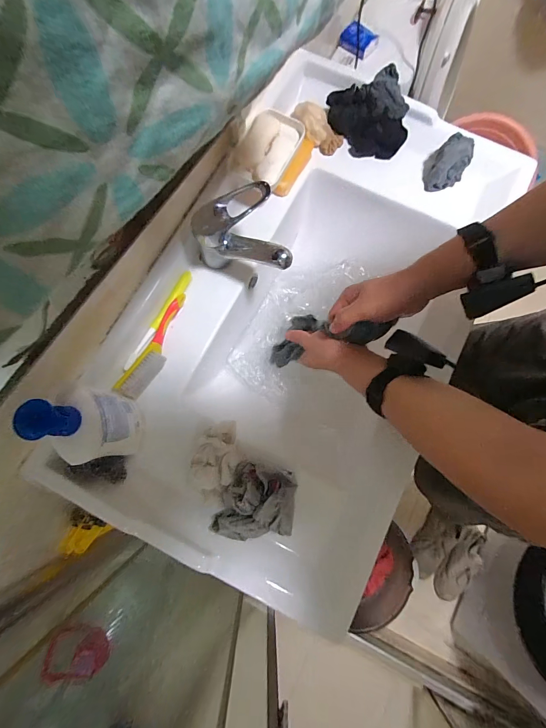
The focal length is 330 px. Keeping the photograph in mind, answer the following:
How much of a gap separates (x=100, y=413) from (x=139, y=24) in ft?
1.14

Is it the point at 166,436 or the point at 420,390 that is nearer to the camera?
the point at 420,390

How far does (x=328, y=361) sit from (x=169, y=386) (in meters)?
0.25

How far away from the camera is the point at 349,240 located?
64.2 cm

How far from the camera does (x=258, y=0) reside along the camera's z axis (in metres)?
0.12

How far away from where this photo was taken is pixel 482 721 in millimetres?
993

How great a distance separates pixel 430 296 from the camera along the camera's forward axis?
16.56 inches

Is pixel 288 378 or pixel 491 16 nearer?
pixel 288 378

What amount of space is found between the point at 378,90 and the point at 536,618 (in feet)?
4.20

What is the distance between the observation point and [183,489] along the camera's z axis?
0.46m

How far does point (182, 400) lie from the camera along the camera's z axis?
0.52 metres

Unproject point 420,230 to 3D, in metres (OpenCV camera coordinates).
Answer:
(0.278, -0.251, 0.612)

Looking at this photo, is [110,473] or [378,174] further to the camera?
[378,174]

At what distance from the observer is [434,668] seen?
1.09 metres

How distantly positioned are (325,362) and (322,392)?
0.436 ft

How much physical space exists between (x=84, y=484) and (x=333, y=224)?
23.46 inches

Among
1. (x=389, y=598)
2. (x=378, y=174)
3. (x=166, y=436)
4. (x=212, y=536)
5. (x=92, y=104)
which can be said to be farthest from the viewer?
(x=389, y=598)

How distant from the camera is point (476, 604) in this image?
1.08 m

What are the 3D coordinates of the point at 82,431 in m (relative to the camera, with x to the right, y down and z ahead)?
(-0.205, 0.072, 0.350)

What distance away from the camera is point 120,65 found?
92mm

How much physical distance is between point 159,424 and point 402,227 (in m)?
0.56

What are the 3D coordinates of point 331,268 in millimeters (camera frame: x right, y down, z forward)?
(120, -195, 665)

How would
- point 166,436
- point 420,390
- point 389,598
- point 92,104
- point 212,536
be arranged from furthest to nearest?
1. point 389,598
2. point 166,436
3. point 212,536
4. point 420,390
5. point 92,104
